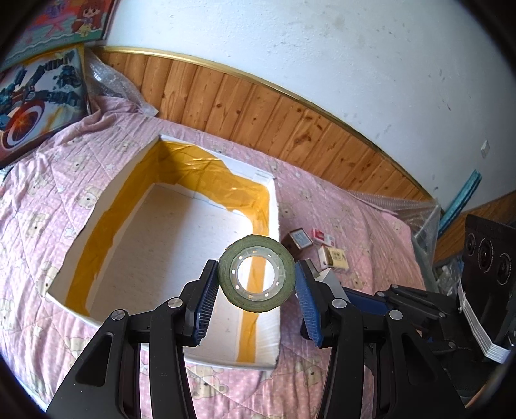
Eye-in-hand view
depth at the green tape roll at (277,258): 0.120 meters
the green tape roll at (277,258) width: 0.048 meters
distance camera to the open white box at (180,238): 0.327 meters
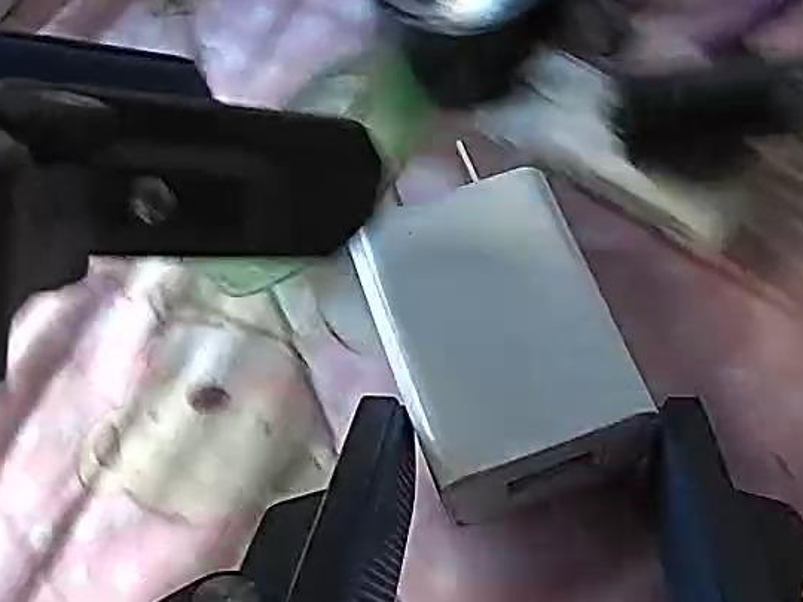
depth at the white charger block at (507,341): 0.118 meters
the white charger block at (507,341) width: 0.030 meters
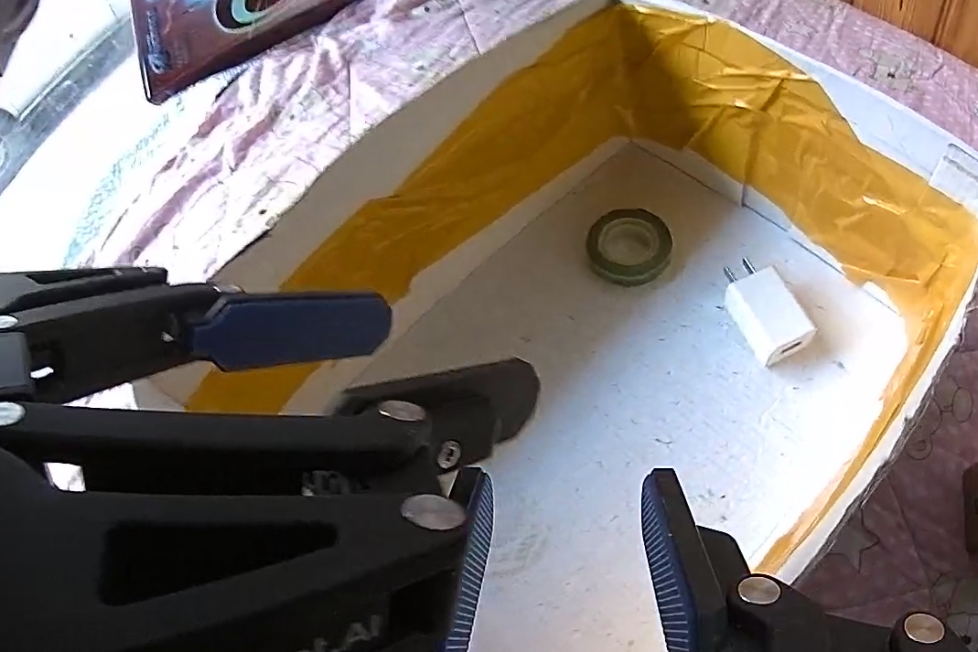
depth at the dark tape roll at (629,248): 0.312 meters
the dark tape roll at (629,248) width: 0.048 meters
